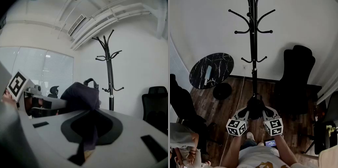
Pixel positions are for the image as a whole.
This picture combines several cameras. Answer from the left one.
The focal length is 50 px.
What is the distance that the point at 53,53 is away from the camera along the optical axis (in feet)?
5.394

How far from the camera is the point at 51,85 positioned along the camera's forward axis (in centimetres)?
162.6

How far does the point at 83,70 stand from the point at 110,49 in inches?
44.92

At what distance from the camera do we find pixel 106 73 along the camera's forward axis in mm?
1117

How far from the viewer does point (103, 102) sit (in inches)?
45.68

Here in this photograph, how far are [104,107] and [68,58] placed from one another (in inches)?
85.37

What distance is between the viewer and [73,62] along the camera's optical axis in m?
2.013

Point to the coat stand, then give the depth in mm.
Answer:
[109,71], 433 mm

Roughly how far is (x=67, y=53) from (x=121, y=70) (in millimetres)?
2086

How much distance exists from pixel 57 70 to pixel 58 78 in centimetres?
30.3

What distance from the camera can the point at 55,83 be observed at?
168.8cm

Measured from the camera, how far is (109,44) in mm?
1005

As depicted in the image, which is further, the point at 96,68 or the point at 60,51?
the point at 60,51

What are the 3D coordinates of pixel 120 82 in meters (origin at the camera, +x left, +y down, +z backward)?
(-0.743, -0.022, -0.835)

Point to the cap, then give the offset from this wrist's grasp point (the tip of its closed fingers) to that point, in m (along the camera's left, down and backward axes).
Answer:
(81, 96), offset (0.017, -0.024, -0.007)

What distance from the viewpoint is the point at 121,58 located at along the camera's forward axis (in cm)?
80.2

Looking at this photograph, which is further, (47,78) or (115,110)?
(47,78)

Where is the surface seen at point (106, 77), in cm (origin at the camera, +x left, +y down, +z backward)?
(-53.9, -14.8, -110.8)

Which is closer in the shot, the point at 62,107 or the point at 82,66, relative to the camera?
the point at 62,107
